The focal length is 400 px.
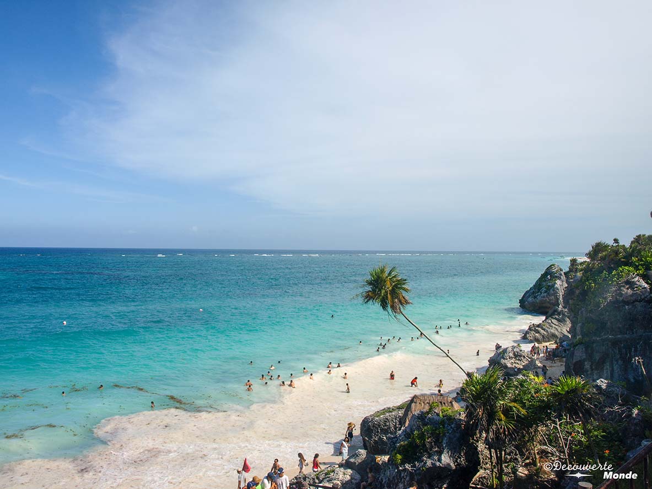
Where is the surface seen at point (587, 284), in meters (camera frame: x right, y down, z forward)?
(17.75, 2.73, 27.20)

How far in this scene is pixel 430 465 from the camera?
43.3 ft

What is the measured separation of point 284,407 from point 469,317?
39.1m

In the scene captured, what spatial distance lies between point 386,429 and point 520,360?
12.6m

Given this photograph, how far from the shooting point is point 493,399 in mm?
12047

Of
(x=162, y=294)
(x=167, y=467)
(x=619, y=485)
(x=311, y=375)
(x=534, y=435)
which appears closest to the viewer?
(x=619, y=485)

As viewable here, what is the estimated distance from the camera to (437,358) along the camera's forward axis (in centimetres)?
3969

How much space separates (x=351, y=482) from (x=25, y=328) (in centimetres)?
4890

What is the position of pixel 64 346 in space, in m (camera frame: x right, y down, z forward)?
(-26.82, 10.44, 41.00)

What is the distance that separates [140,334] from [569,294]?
1818 inches

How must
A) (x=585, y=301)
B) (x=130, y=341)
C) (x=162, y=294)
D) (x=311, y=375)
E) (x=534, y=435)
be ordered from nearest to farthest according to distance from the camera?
(x=534, y=435)
(x=585, y=301)
(x=311, y=375)
(x=130, y=341)
(x=162, y=294)

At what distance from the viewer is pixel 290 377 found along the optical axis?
33.5 meters

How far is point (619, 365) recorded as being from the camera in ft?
66.5

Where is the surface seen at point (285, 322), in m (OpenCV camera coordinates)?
(-5.48, 10.44, 53.75)

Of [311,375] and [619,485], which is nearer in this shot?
[619,485]

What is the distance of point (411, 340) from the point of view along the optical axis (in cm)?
4634

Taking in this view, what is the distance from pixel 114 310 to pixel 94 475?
148ft

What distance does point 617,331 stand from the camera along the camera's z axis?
21.6 meters

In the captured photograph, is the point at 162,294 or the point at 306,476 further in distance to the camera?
the point at 162,294

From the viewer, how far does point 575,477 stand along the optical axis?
12.1 meters

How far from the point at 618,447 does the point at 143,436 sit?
23.2 m

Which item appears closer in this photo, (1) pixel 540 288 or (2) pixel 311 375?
(2) pixel 311 375

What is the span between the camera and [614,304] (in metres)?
22.1
